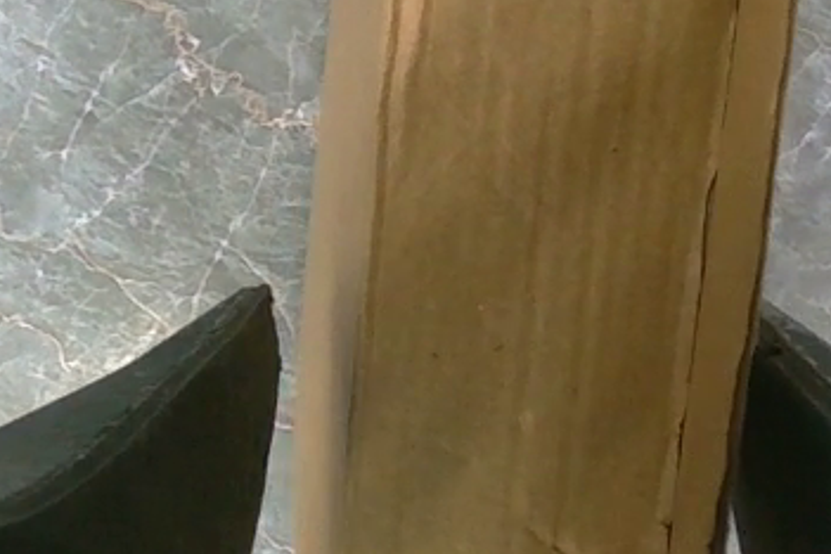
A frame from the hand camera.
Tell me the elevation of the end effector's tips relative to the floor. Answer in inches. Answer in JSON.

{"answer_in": 3.5}

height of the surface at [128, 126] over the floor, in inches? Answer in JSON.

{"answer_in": 0.0}

